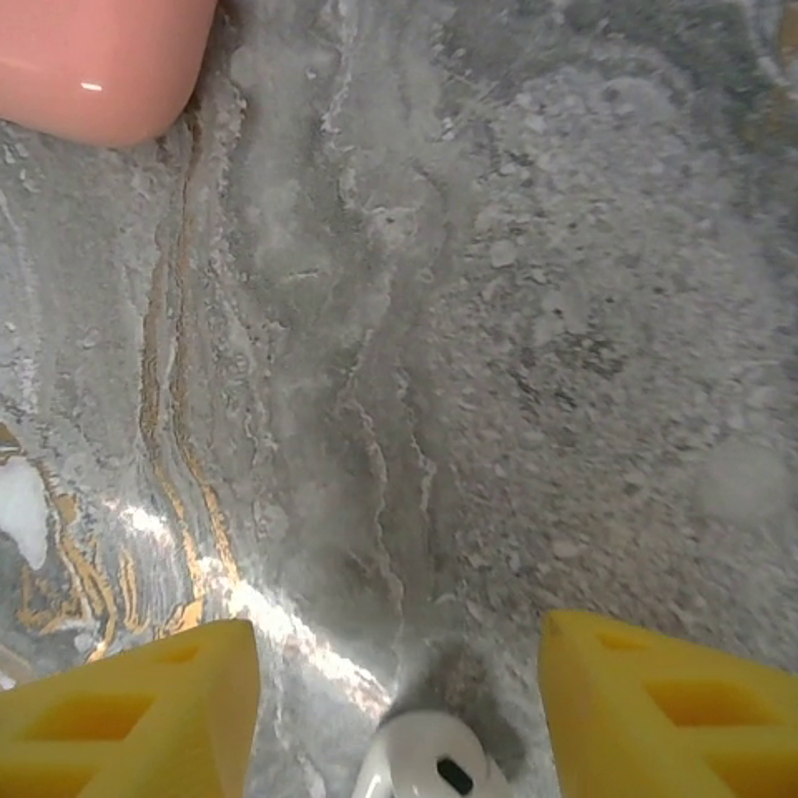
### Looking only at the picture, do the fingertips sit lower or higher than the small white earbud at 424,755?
higher

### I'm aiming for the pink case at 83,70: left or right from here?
left

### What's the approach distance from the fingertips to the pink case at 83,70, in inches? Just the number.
1.2

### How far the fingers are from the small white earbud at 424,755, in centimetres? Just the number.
2.0

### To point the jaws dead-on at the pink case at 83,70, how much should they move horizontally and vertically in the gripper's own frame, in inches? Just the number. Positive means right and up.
[-1.7, 3.0]

